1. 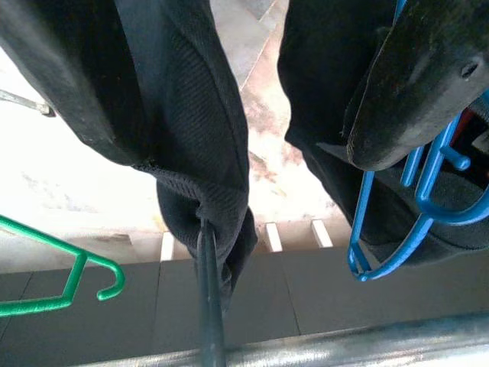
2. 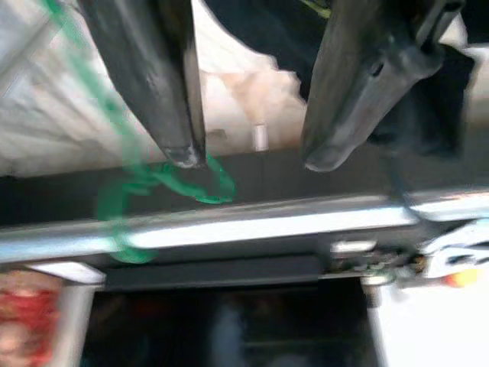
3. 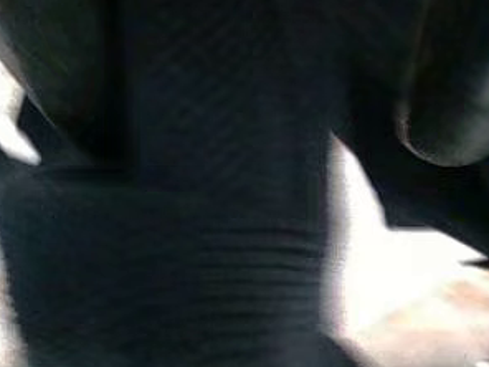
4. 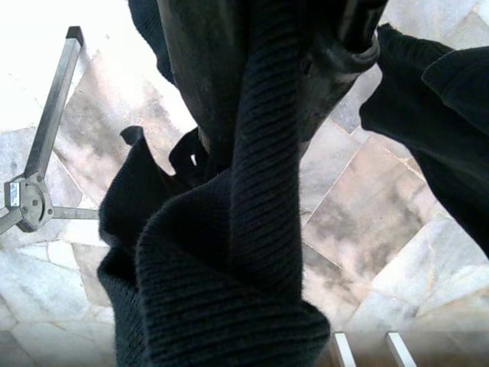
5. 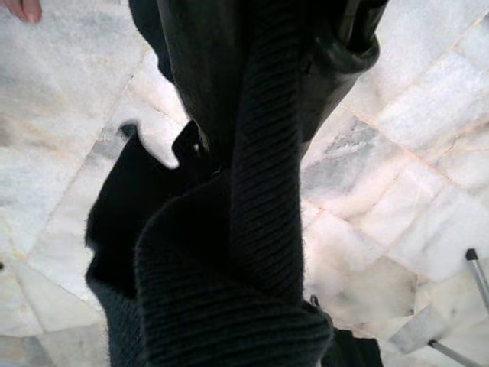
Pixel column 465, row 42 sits 65.2 centimeters from the camera.
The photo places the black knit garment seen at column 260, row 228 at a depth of 5.8 centimeters.
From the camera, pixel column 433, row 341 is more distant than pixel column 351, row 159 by 37.8 centimeters.
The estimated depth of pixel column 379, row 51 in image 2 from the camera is 6.5 centimeters.
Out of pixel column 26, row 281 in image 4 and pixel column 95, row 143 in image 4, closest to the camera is pixel column 95, row 143 in image 4.
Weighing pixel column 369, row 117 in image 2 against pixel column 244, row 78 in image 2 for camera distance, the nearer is pixel column 369, row 117 in image 2.
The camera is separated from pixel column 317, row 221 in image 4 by 88.4 centimeters.
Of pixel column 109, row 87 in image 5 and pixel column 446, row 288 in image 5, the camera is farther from pixel column 446, row 288 in image 5.
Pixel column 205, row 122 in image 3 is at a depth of 6.0 centimeters.
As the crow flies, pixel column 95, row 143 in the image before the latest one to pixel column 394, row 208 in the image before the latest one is 81.9 centimeters.
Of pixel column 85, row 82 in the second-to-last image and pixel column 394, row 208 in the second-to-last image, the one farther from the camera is pixel column 394, row 208 in the second-to-last image.
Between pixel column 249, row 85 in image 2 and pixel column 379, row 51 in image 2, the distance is 105.4 centimeters.
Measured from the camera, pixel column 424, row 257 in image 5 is 93.8 centimeters away.
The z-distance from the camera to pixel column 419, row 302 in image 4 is 103.6 centimeters.
